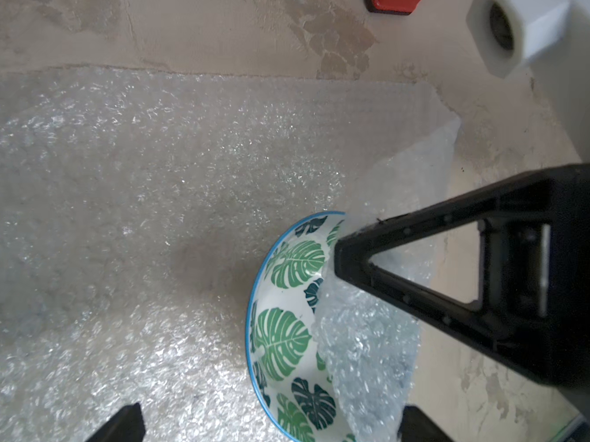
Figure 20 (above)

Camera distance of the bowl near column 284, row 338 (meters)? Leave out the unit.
0.199

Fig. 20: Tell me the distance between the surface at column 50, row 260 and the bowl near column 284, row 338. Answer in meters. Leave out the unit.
0.144

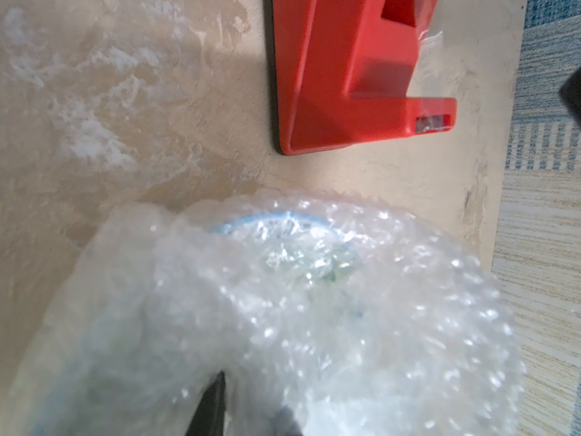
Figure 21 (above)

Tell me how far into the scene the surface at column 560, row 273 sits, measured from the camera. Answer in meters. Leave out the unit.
0.522

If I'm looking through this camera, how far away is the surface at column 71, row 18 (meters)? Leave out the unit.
0.079

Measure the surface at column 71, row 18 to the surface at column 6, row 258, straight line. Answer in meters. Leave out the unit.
0.075

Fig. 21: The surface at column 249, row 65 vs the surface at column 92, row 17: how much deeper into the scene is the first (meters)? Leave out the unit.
0.043

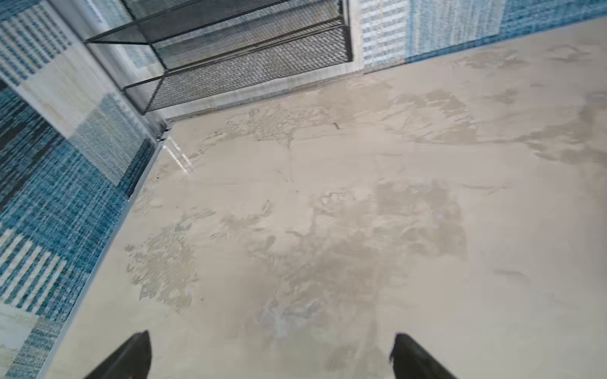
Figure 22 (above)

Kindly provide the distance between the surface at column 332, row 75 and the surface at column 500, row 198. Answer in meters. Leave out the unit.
0.275

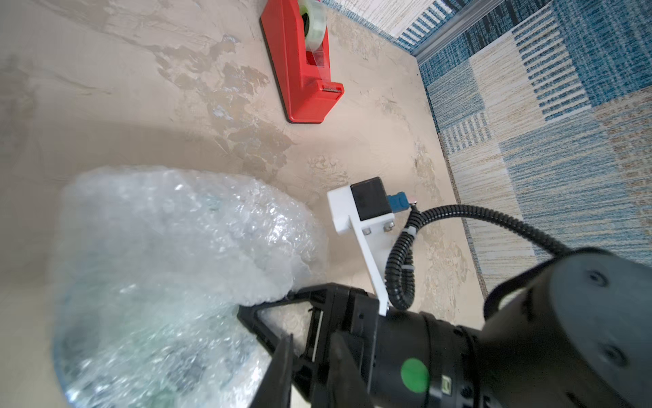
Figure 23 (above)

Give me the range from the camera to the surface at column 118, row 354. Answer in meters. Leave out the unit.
0.131

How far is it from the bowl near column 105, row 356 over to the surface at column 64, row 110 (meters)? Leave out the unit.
0.175

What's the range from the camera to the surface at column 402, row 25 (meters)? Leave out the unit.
0.566

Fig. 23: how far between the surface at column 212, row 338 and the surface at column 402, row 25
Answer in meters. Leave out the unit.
0.700

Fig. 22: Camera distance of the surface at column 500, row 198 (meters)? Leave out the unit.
0.252

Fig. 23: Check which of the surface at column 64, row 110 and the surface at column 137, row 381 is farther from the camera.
surface at column 64, row 110

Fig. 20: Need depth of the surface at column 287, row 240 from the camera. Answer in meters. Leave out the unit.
0.171

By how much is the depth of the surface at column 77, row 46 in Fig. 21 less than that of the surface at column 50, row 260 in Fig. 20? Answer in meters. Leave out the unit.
0.070

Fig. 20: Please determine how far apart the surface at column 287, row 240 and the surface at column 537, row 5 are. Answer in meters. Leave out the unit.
0.131

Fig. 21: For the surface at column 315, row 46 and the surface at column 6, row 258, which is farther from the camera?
surface at column 315, row 46

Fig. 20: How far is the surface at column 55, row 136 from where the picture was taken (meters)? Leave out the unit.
0.158

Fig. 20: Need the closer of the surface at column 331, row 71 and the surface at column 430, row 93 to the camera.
surface at column 331, row 71

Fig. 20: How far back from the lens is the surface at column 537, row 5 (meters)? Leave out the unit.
0.101

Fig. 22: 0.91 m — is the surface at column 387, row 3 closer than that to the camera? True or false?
True

